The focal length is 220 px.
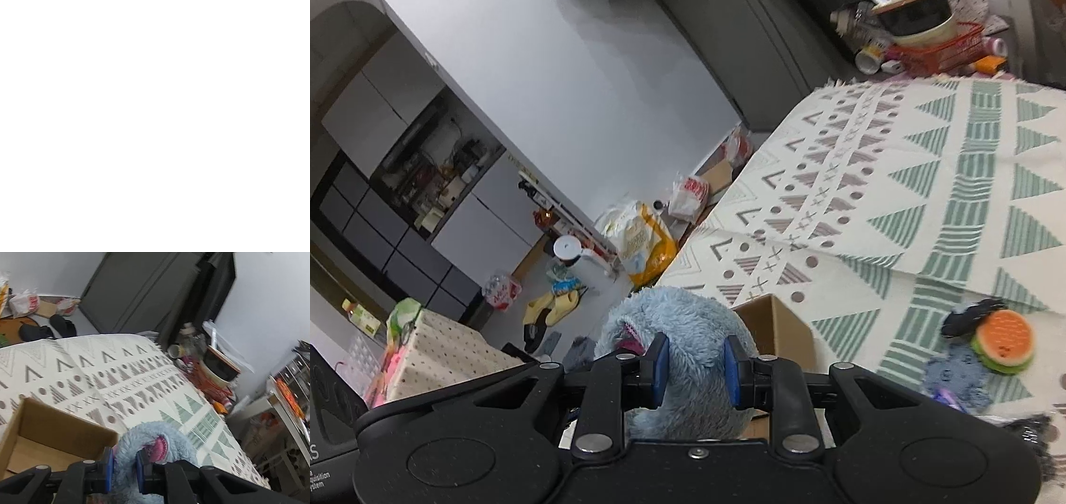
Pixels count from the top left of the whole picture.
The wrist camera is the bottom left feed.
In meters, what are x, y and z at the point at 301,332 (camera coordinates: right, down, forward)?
(0.732, -0.242, 0.869)

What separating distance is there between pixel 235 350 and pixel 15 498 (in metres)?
0.915

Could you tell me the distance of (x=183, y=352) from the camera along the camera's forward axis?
91.3cm

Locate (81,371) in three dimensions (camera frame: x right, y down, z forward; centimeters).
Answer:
(-15.9, -1.6, 44.7)

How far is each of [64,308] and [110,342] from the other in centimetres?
90.1

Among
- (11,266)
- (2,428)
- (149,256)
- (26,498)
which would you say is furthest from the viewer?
(149,256)

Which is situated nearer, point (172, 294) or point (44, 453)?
point (44, 453)

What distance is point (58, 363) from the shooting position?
16.96 inches

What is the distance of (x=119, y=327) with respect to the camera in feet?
4.676

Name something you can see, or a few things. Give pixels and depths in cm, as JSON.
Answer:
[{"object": "blue plush", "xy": [151, 440], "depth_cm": 14.2}, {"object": "box", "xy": [58, 437], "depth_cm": 28.6}]

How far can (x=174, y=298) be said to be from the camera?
1201 mm

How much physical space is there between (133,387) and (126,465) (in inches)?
16.48

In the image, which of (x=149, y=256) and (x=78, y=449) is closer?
(x=78, y=449)

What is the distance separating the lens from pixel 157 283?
4.037 feet

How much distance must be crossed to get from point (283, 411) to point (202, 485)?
67.6 centimetres

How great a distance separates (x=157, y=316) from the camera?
127.3 cm

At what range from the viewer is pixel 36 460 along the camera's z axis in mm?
268

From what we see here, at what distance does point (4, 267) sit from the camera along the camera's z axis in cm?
84.8
